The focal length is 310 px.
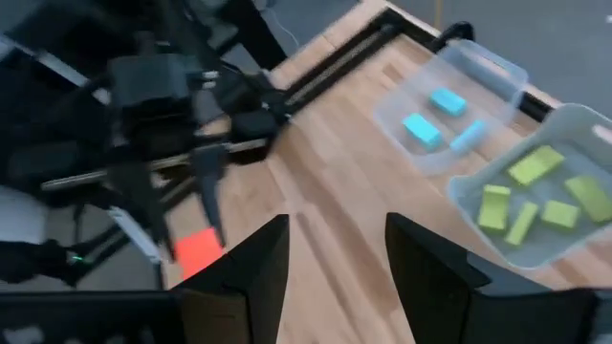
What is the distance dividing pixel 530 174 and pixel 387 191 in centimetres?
20.1

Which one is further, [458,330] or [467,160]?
[467,160]

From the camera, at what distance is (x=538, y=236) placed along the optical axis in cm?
39.9

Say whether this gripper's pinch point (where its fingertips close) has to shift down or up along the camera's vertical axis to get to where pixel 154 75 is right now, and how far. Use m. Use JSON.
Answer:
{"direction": "up", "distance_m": 0.090}

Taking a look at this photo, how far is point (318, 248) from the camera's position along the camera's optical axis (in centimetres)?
52.8

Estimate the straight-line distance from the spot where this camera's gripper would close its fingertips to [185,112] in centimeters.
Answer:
17.4

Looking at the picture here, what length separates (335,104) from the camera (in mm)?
665

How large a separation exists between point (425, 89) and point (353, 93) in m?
0.146

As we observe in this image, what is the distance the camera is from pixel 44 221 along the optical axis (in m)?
2.846

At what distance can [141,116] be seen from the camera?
22.1 cm

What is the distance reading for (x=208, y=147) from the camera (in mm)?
241

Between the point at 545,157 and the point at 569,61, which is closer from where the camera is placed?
the point at 545,157

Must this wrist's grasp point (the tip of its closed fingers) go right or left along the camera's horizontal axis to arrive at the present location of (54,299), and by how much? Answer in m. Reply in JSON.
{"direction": "left", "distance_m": 0.040}

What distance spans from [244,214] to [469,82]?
0.493 meters

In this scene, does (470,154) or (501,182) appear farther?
(470,154)

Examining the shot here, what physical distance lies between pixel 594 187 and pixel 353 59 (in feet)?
1.572

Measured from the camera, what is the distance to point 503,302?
0.163ft

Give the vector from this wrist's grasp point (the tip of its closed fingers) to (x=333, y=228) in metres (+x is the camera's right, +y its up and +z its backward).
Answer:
(0.026, -0.078, -0.425)

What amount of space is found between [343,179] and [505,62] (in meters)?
0.308

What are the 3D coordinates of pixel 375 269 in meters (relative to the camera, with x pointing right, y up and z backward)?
(0.097, -0.148, -0.472)

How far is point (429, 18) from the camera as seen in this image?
6.103 ft

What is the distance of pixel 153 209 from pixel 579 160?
0.518 metres

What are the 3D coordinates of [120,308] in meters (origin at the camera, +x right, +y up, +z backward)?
(-0.022, -0.016, -0.035)

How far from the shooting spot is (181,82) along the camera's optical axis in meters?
0.230

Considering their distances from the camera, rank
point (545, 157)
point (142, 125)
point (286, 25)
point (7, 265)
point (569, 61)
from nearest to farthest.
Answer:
point (142, 125) < point (545, 157) < point (7, 265) < point (569, 61) < point (286, 25)

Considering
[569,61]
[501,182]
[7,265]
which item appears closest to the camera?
[501,182]

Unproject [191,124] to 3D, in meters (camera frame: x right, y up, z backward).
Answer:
(-0.091, 0.037, -0.234)
